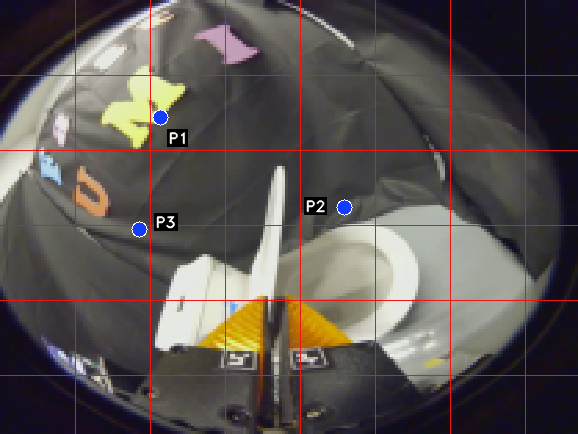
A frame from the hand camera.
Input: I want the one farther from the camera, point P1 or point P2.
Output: point P2
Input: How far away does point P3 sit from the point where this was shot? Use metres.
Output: 0.929 m
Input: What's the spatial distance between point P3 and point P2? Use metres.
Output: 1.265 m
